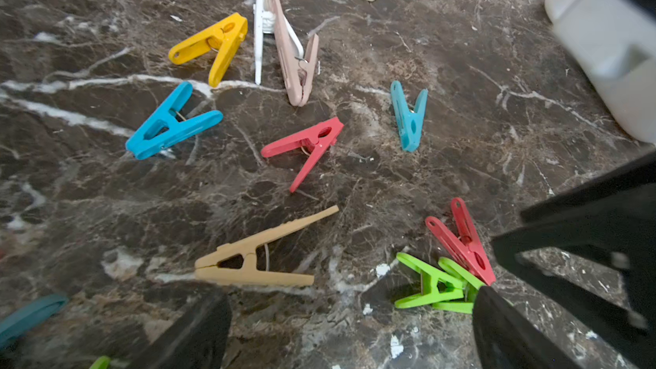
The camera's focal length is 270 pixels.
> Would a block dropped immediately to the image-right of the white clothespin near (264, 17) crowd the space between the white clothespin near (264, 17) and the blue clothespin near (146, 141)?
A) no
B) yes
A) no
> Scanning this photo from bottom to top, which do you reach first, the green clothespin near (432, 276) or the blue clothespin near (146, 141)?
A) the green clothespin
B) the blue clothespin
A) the green clothespin
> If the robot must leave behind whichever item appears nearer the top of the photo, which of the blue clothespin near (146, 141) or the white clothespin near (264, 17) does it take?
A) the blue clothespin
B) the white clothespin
A) the blue clothespin
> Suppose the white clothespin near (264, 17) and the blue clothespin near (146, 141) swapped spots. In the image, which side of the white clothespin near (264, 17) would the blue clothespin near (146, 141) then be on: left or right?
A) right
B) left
A) right
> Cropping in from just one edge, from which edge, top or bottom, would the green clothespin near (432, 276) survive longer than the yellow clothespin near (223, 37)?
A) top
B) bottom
A) top
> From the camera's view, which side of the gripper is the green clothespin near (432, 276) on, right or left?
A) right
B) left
A) right
